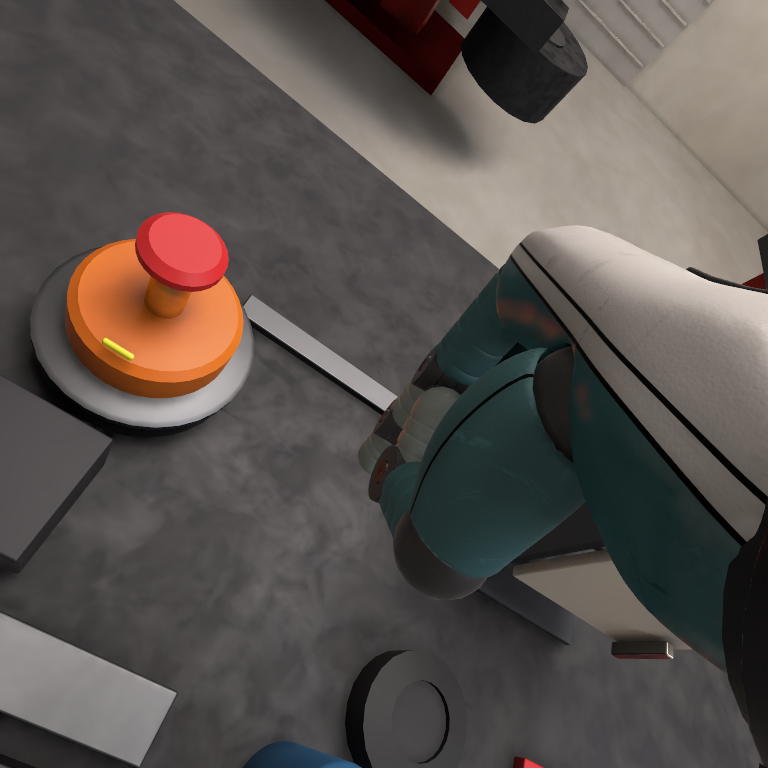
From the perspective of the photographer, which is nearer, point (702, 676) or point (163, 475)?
point (163, 475)

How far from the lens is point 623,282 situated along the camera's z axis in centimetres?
8.7

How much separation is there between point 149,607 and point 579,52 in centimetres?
257.1

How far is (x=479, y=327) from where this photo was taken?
0.143 meters

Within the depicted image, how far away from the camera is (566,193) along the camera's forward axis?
2950 mm

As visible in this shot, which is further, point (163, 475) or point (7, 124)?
point (7, 124)

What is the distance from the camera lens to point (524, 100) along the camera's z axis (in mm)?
2090

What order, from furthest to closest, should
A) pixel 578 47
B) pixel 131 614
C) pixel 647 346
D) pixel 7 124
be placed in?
pixel 578 47 > pixel 7 124 > pixel 131 614 > pixel 647 346

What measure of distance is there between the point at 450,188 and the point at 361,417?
6.750ft

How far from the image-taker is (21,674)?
315 millimetres

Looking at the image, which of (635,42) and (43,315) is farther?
(635,42)

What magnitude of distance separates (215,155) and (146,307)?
0.288 metres

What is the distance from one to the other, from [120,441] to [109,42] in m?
0.454

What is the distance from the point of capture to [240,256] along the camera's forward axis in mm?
542

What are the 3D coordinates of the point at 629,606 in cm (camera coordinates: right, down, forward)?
(19.6, 17.7, 41.3)

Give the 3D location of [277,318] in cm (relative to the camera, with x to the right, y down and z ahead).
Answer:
(-10.7, -6.6, 52.2)

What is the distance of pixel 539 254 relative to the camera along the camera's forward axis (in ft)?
0.379

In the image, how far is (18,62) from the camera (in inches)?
19.56

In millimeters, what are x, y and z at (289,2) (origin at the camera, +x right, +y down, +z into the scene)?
(-414, -1673, 2274)

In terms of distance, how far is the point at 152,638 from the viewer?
1.211 ft

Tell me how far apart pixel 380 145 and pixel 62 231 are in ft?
6.485

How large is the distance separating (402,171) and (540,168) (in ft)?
3.608

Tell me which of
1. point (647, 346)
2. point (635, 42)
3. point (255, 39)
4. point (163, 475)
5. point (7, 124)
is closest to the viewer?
point (647, 346)
